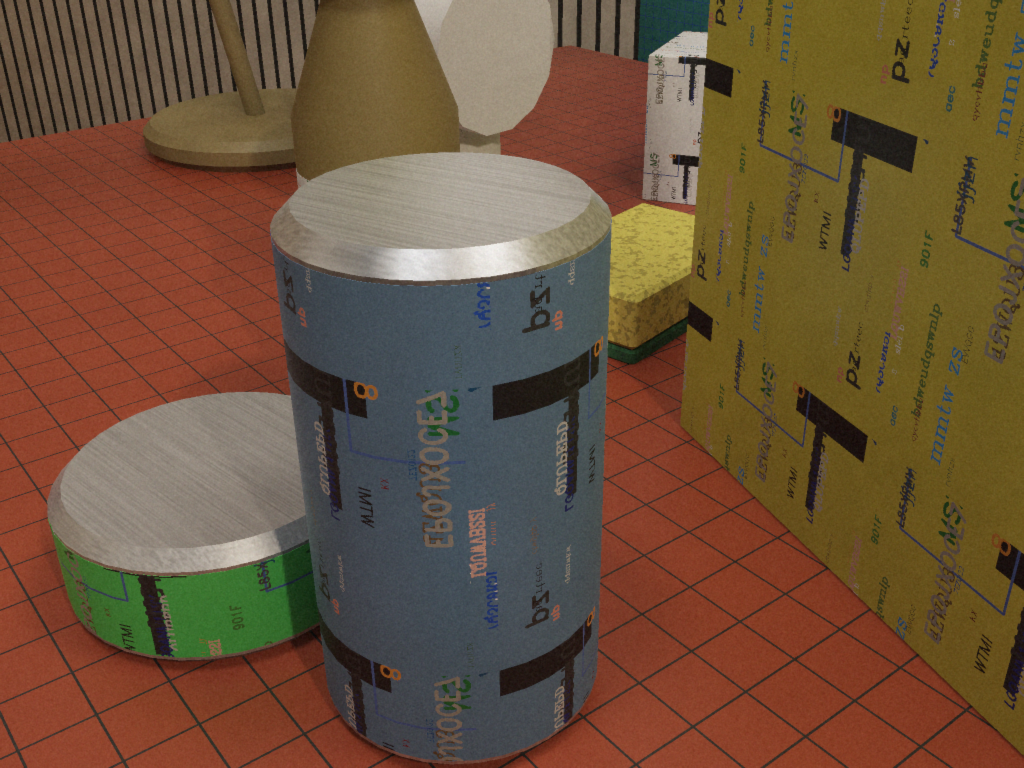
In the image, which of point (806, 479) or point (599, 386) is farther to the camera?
point (806, 479)

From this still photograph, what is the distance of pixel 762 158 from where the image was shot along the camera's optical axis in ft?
0.961

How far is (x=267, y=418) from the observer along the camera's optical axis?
1.009ft

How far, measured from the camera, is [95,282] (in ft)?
1.604

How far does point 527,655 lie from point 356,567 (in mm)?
41

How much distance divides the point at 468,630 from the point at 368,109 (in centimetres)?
14.9

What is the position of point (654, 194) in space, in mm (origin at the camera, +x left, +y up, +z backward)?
(-76, 101, -575)

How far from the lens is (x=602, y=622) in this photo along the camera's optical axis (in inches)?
11.09

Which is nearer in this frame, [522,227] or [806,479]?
[522,227]

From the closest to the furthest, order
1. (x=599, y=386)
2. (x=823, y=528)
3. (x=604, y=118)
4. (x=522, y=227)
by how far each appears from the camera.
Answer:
(x=522, y=227) → (x=599, y=386) → (x=823, y=528) → (x=604, y=118)

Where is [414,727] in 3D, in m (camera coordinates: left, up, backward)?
(0.021, -0.074, -0.232)

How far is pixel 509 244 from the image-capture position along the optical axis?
18.6 cm

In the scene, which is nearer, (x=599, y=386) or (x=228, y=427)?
(x=599, y=386)

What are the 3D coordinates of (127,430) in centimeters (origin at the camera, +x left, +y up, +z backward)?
(10.8, -1.3, -30.3)

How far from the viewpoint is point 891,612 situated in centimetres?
27.6

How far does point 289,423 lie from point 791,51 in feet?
0.548

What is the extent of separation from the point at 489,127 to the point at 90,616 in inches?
9.06

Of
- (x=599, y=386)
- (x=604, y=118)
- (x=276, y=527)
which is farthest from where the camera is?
(x=604, y=118)

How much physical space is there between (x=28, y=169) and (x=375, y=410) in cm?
53.7

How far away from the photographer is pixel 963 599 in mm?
249

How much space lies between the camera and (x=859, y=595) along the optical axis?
0.288 m

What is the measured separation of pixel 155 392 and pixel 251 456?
0.405 feet

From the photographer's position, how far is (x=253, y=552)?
257 mm
